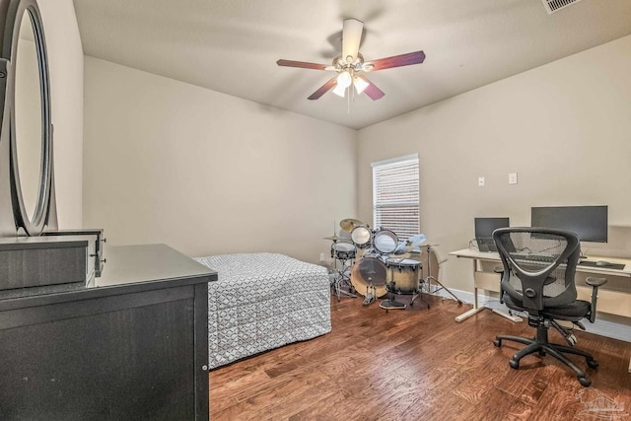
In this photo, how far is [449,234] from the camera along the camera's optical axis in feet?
12.0

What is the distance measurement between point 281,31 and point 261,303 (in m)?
2.25

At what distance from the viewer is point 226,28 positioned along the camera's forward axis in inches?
89.3

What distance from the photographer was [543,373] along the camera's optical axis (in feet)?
6.40

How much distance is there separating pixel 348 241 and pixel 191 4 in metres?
3.06

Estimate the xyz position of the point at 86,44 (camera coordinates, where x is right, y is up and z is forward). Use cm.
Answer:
(-207, 149, 250)

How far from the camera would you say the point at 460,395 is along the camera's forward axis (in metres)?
1.73

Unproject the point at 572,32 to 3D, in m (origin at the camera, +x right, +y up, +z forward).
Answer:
(2.16, 1.50, 2.32)

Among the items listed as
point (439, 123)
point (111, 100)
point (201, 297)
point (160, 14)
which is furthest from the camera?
point (439, 123)

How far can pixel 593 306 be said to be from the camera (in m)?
1.87

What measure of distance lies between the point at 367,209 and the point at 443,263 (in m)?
1.52

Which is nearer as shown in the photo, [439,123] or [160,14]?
[160,14]

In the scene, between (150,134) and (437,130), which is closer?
(150,134)

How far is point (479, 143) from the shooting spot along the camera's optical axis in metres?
3.34

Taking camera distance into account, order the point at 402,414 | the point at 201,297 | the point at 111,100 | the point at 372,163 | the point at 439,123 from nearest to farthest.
the point at 201,297, the point at 402,414, the point at 111,100, the point at 439,123, the point at 372,163

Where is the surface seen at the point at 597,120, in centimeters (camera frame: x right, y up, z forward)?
(261, 83, 256)

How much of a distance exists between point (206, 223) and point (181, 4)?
2.14 meters

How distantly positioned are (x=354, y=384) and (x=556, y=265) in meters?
1.58

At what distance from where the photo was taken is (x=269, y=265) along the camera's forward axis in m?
2.74

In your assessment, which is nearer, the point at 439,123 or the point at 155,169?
the point at 155,169

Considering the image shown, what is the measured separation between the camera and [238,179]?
3.58 meters

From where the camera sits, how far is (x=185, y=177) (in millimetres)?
3201

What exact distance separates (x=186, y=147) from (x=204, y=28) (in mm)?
1341
